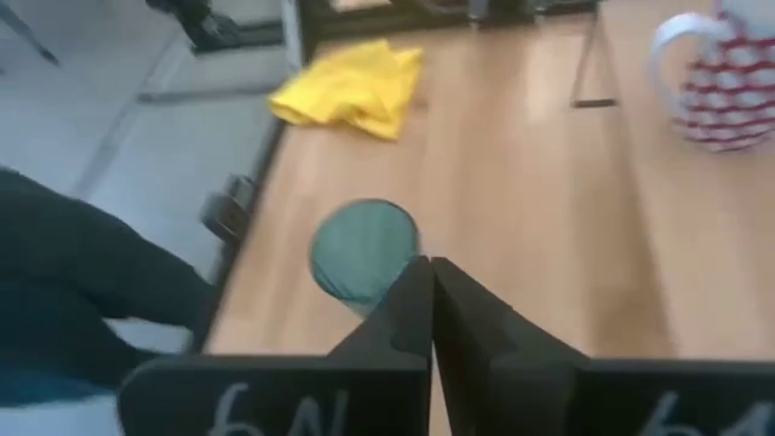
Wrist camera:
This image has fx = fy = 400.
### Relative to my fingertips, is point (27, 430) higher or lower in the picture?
lower

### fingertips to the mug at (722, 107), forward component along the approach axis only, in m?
0.186 m

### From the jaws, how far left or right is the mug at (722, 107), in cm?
22.3 cm to the right

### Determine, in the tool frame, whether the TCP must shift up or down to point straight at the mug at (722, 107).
up

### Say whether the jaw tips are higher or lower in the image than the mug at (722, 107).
lower

